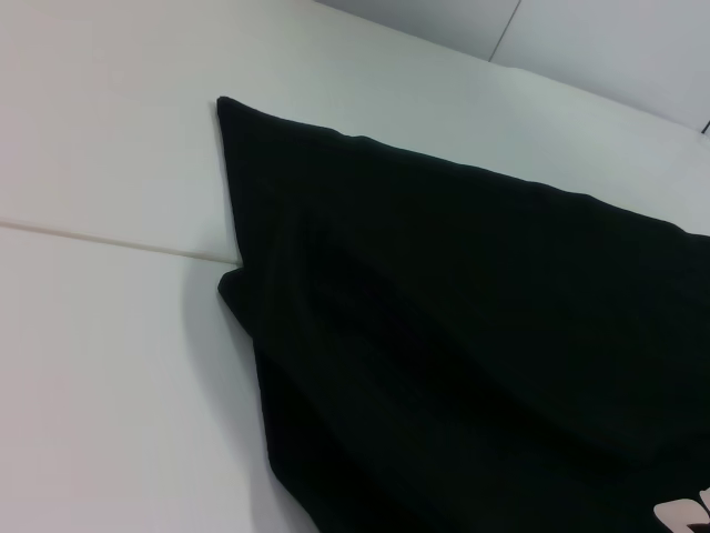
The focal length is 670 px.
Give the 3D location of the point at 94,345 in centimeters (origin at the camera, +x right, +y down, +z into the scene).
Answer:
(-9.6, 2.9, 25.9)

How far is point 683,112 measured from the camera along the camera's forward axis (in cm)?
107.3

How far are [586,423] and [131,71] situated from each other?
1.202 ft

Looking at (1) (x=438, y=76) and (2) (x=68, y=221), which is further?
(1) (x=438, y=76)

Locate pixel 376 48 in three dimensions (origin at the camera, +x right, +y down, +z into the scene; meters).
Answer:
(0.033, -0.250, 0.763)

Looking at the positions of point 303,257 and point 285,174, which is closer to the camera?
point 303,257

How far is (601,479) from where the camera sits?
308 mm

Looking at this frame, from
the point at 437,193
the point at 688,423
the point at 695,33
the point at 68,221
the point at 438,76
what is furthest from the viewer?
the point at 695,33

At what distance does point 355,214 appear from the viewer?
0.42 meters

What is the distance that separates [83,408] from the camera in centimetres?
23.5

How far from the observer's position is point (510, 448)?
30.1 centimetres

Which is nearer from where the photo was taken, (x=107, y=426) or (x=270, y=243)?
(x=107, y=426)

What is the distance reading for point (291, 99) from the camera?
544 millimetres

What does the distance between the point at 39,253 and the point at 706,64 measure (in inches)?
41.09

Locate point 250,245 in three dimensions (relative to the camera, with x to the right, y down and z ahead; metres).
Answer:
(-0.050, -0.013, 0.351)

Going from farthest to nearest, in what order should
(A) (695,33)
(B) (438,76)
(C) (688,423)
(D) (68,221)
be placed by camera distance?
1. (A) (695,33)
2. (B) (438,76)
3. (C) (688,423)
4. (D) (68,221)

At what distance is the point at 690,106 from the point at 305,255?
934 millimetres

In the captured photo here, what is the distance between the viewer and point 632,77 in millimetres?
1026

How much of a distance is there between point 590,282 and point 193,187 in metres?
0.28

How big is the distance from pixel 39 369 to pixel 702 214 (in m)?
0.69

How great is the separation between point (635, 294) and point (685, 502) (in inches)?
7.66

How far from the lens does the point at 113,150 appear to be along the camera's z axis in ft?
1.24

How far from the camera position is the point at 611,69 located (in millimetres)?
1012
